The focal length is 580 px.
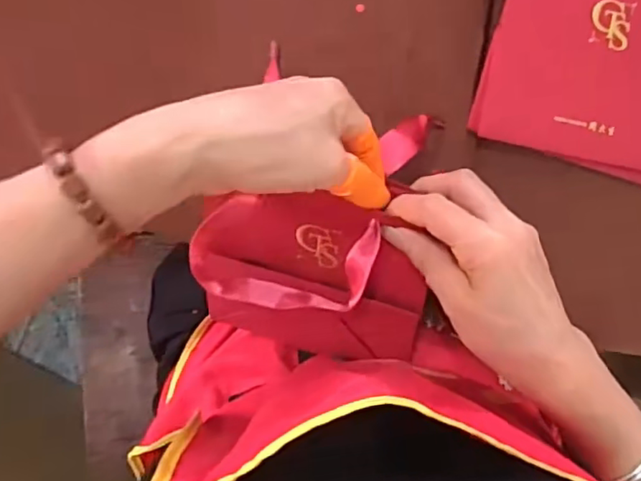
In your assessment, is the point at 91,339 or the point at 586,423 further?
the point at 91,339

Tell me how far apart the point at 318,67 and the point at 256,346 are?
0.193 m

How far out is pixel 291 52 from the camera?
1.188 feet

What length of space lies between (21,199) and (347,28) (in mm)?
216

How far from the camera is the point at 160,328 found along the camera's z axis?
52.6 centimetres

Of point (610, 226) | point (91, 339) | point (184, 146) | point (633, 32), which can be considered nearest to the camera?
point (184, 146)

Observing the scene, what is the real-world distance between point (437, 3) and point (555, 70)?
0.088m

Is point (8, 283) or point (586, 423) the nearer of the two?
point (8, 283)

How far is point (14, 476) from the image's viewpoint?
680mm

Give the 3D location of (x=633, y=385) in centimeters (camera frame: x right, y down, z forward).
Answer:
(39.0, 18.1, 67.7)

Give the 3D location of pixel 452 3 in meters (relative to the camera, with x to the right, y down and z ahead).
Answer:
(0.086, -0.153, 0.354)

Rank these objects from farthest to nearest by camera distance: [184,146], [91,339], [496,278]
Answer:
[91,339], [496,278], [184,146]

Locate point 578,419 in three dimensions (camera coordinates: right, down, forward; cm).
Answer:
(13.1, 9.1, 28.2)

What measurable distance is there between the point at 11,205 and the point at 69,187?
27mm

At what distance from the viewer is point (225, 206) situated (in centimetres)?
32.9

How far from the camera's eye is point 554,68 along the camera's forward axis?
34.7cm

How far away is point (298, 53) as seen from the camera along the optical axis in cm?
36.2

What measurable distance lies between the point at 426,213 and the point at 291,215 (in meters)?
0.088

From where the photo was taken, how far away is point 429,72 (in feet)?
1.190

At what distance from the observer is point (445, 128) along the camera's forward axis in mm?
367

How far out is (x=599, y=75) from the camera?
1.124 feet

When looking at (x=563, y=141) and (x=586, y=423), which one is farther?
(x=563, y=141)

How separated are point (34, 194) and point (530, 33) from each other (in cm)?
28.6
